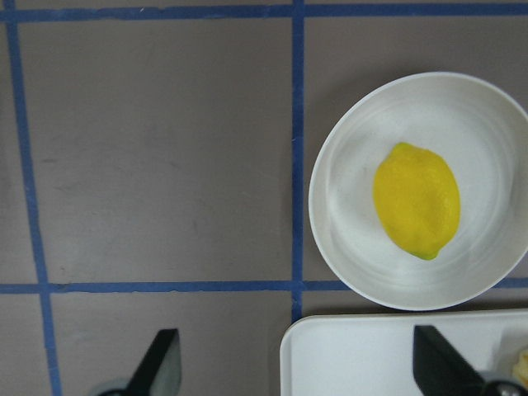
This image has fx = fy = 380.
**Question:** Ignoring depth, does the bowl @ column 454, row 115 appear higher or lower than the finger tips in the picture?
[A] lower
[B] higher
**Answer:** B

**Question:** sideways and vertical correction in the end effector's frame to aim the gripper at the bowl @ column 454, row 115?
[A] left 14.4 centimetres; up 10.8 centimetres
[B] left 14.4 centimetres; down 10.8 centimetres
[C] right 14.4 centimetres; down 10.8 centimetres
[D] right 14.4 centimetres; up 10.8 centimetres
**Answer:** D

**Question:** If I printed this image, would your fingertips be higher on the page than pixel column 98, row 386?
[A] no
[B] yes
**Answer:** B

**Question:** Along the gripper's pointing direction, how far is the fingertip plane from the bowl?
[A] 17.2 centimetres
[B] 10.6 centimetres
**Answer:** A

